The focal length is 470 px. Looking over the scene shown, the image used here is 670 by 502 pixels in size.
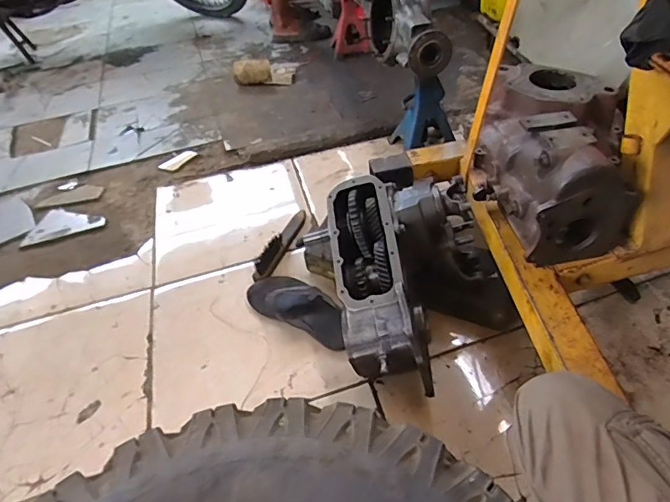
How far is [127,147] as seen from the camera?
154.2 centimetres

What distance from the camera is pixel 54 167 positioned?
1.500m

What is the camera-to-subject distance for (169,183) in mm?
1414

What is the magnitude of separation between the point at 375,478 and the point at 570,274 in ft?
1.630

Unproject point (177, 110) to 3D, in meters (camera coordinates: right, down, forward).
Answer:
(-0.535, -0.489, 1.657)

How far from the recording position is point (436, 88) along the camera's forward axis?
127.1cm

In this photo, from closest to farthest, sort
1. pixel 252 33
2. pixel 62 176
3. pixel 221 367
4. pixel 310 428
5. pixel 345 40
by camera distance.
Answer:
pixel 310 428 < pixel 221 367 < pixel 62 176 < pixel 345 40 < pixel 252 33

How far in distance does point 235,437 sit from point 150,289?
585mm

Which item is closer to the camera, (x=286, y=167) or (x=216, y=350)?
(x=216, y=350)

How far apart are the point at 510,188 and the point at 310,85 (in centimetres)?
108.3

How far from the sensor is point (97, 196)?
1.389 metres

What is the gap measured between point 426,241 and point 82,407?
0.704m

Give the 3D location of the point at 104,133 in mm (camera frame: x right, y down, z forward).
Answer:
(-746, -391, 1609)

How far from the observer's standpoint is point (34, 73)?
193.6 centimetres

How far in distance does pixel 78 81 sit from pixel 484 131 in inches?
62.43

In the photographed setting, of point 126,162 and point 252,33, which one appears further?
point 252,33

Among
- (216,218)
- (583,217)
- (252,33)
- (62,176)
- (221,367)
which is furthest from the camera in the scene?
(252,33)

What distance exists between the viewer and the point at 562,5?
1246 mm

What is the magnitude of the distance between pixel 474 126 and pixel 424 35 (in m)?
0.315

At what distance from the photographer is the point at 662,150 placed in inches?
28.65

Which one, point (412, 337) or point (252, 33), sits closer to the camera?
point (412, 337)

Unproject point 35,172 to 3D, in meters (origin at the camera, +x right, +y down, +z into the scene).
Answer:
(-0.873, -0.239, 1.487)

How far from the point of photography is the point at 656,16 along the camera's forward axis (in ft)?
1.862
